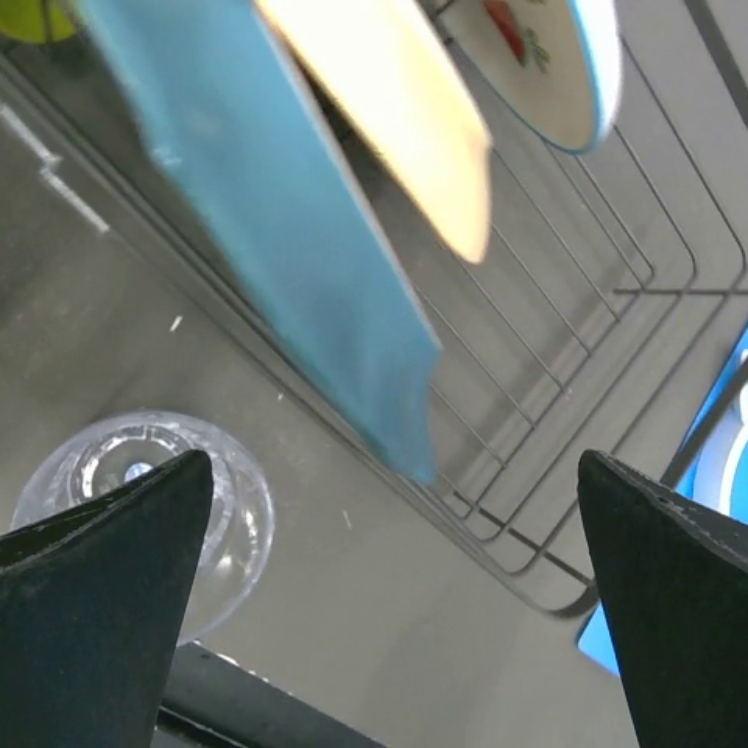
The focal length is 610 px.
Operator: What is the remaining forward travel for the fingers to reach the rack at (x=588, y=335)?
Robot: around 200mm
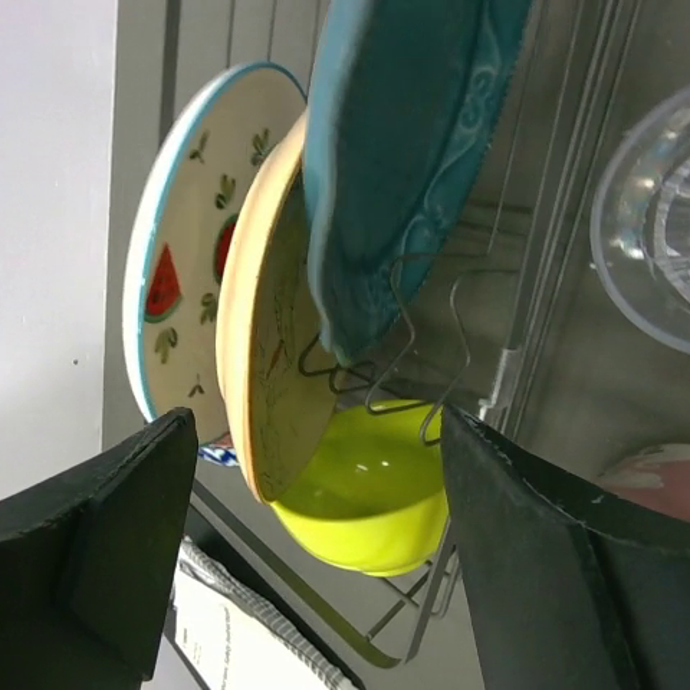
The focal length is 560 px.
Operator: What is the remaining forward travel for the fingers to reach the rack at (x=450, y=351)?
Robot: around 138mm
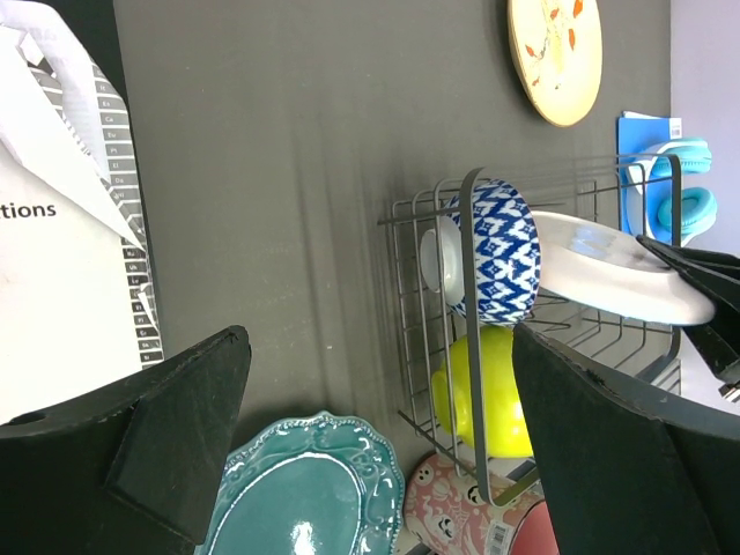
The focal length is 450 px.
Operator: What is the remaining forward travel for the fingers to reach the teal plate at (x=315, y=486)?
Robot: around 20mm
